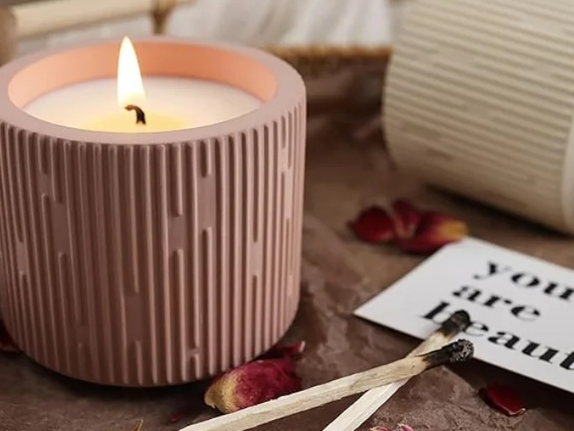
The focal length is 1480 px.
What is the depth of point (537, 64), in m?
0.44
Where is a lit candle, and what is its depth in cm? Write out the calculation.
Pixel: (141, 102)
Edges: (25, 107), (259, 100)
Size in the image = √((259 - 25)² + (107 - 100)²) = 234 px
Actual size ≈ 6.2 cm
Distance = focal length · actual size / size in the image = 1480 · 6.2 / 234 = 39.2 cm
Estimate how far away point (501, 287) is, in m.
0.42
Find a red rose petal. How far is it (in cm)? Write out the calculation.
Pixel: (253, 384)
Edges: (204, 399), (295, 371)
Size in the image = √((295 - 204)² + (399 - 371)²) = 95 px
Actual size ≈ 2.4 cm
Distance = focal length · actual size / size in the image = 1480 · 2.4 / 95 = 37.4 cm
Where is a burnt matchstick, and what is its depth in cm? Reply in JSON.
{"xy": [259, 415], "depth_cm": 34.3}
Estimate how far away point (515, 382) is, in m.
0.39
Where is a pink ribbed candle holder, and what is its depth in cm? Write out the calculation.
Pixel: (146, 219)
Edges: (75, 377), (225, 46)
Size in the image = √((225 - 75)² + (377 - 46)²) = 363 px
Actual size ≈ 9.0 cm
Distance = focal length · actual size / size in the image = 1480 · 9.0 / 363 = 36.7 cm
